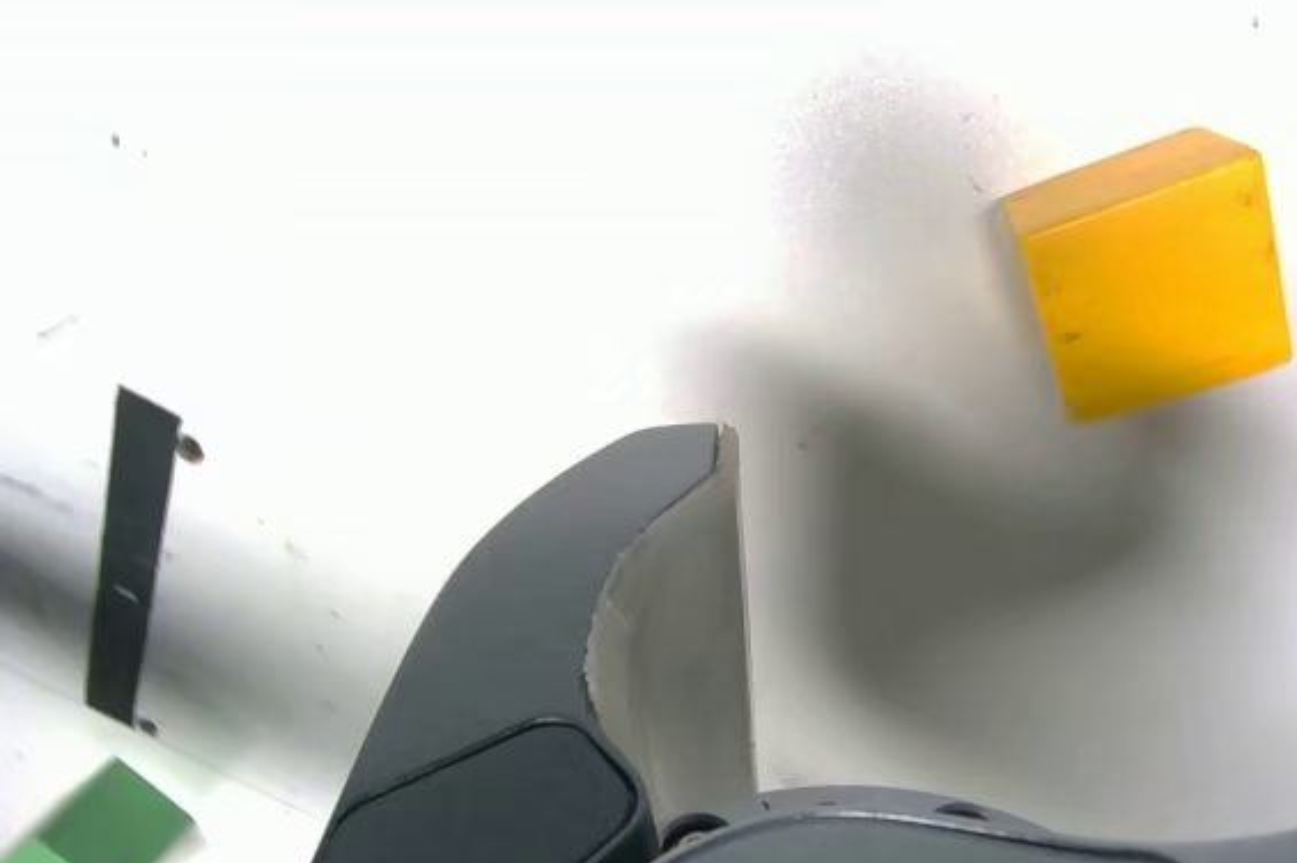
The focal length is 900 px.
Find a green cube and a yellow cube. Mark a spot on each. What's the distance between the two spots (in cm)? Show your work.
Green cube: at (90, 836), depth: about 33.1 cm
Yellow cube: at (1148, 269), depth: about 16.0 cm
Difference across the image: about 35.4 cm
Depth difference = 33.1 - 16.0 = 17.1 cm
Distance = sqrt(difference across the image^2 + depth difference^2) = sqrt(35.4^2 + 17.1^2) = 39.3 cm
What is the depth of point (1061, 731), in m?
0.266
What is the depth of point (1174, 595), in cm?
23.7
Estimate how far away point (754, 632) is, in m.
0.267
